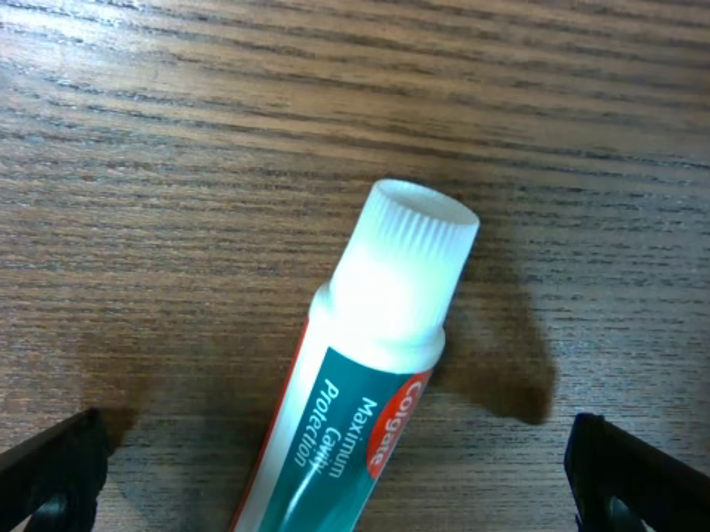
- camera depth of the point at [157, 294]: 0.085 m.
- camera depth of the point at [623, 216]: 0.087 m.
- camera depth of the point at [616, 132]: 0.081 m.
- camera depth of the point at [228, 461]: 0.102 m.
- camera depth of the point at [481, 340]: 0.095 m.
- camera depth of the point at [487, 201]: 0.083 m.
